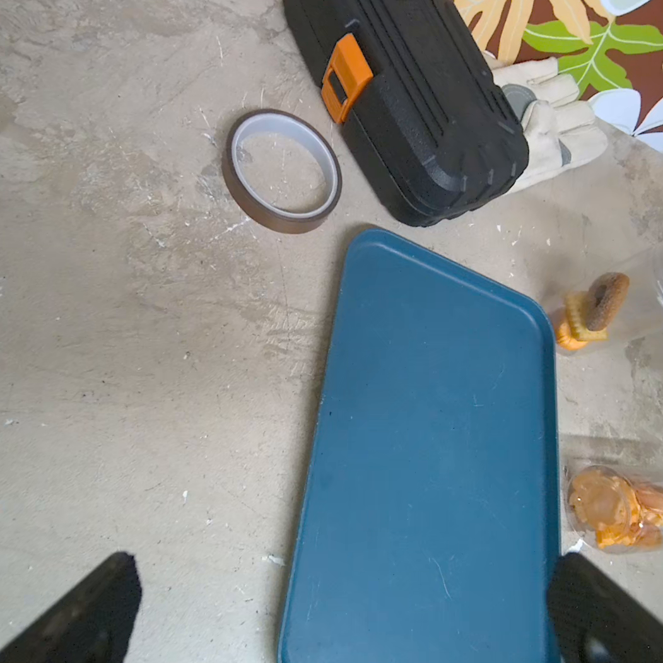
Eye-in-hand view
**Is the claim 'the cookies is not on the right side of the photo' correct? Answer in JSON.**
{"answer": "no"}

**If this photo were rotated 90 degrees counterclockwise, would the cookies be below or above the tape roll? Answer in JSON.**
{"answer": "above"}

